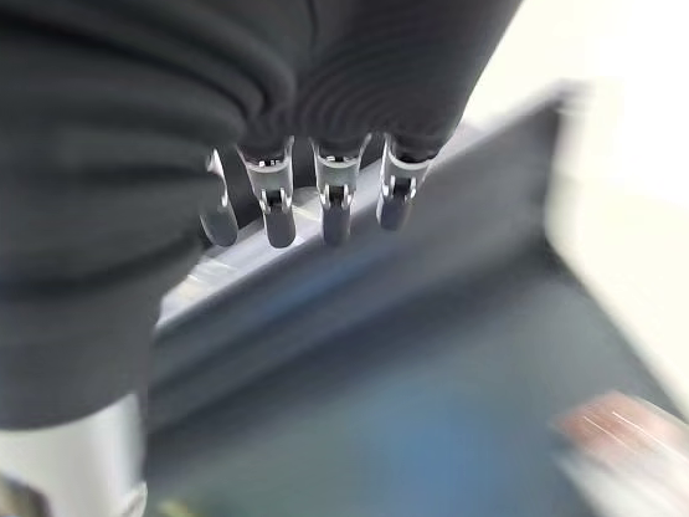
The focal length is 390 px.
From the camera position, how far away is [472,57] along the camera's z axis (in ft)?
0.229

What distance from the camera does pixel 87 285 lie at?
5.2 cm

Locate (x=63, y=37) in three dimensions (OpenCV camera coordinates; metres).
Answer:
(-0.028, -0.022, 0.038)

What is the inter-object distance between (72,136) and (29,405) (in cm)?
4.2

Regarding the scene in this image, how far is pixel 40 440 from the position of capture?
0.060m

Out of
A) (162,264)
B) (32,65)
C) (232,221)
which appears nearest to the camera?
(32,65)

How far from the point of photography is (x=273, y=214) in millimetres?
176

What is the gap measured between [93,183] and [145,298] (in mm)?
21

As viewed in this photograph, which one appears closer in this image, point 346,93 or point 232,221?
point 346,93

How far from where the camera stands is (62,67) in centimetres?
3.9

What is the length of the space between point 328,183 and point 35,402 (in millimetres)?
122

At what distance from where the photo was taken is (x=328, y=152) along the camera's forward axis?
0.455 ft

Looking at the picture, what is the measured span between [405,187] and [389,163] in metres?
0.014

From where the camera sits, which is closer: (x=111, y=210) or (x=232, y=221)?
(x=111, y=210)

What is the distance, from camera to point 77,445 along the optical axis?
0.206 feet

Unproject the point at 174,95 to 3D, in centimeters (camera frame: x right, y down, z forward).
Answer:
(-2.1, -2.0, 4.9)

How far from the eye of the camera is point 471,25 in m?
0.063

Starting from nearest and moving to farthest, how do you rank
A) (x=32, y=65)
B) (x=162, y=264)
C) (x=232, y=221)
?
(x=32, y=65) → (x=162, y=264) → (x=232, y=221)

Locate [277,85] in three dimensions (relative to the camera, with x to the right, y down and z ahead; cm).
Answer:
(-1.1, -2.7, 6.2)

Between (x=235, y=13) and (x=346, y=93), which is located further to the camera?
(x=346, y=93)

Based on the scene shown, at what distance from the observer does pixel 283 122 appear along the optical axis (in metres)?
0.081

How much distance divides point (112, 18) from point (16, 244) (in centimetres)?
2.8
